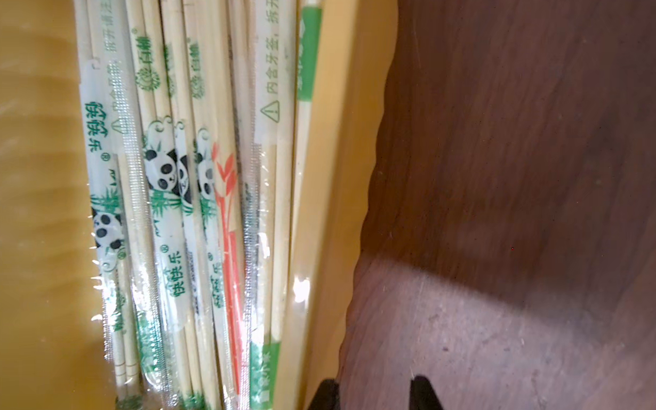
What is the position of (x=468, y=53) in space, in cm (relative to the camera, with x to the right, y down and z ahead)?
(4.3, -4.3, 10.3)

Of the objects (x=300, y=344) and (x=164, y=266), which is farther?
(x=164, y=266)

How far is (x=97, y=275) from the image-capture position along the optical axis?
0.195m

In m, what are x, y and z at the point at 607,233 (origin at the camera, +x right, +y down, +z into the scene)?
(0.083, 0.008, 0.095)

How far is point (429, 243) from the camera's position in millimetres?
121

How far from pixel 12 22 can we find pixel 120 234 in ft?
0.278

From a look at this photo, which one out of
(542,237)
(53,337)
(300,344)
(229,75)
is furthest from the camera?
(53,337)

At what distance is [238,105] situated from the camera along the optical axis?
0.129 metres

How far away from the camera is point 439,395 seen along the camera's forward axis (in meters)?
0.130

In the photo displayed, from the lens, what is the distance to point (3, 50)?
6.26 inches

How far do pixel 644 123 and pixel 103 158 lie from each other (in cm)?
19.1

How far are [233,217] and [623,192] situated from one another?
126mm

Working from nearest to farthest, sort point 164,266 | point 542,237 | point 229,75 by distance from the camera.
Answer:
1. point 542,237
2. point 229,75
3. point 164,266

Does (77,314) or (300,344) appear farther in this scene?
(77,314)

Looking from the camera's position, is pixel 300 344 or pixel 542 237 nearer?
pixel 300 344

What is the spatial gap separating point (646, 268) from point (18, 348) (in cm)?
24.4

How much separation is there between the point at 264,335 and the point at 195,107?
8.0 centimetres

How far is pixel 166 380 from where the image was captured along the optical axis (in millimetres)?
174

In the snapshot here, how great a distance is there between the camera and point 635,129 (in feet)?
0.285

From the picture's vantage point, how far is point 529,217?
0.343ft

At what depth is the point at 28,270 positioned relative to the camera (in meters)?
0.183

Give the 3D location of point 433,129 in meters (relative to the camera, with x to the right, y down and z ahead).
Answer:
(0.035, -0.023, 0.113)

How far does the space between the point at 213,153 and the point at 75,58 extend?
85 mm
